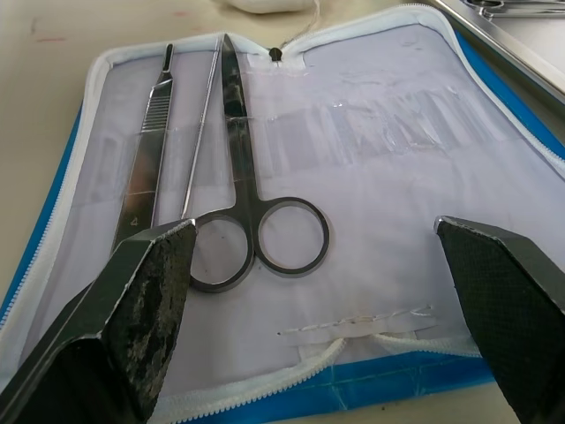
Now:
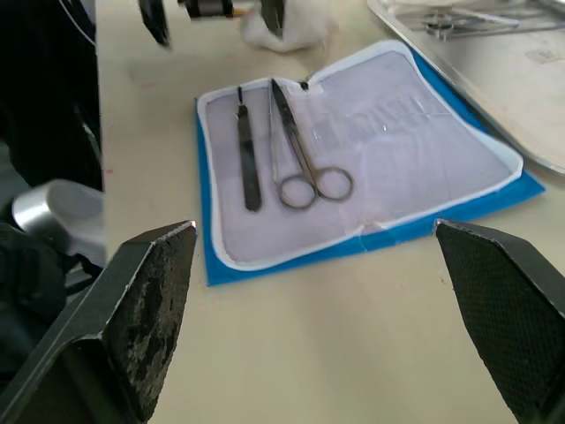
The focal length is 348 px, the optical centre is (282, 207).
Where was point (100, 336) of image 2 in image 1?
on the gripper
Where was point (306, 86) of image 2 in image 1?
[279, 55]
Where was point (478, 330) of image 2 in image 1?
on the gripper
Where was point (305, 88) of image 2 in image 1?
[277, 59]
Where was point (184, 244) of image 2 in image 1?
on the gripper
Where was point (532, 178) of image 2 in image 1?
out of view
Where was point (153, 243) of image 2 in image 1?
on the gripper
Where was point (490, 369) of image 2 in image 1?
on the gripper
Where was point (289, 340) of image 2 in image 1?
out of view
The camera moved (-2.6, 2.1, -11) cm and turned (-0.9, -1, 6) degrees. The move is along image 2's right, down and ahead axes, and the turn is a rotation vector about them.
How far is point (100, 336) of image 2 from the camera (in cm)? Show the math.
Same point in image 1: it moves with the camera, so can't triangulate
Estimated depth ≈ 5.3 cm
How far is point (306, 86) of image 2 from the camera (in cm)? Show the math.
Same point in image 1: (279, 55)
Lens distortion: small
With the camera's turn undone = (279, 55) rotated by (0.9, 1, -6) degrees = (269, 49)
Shift in x = 269 - 306 = -37 px
Pixels from centre = 269 - 282 = -13 px
Depth = (focal length × move right - pixels from centre × move ahead) / shift = (348 × (-2.6) - (-13) × (-11)) / (-37) = (-904.8 - 143) / (-37) = -1047.8 / (-37) = 28.3 cm
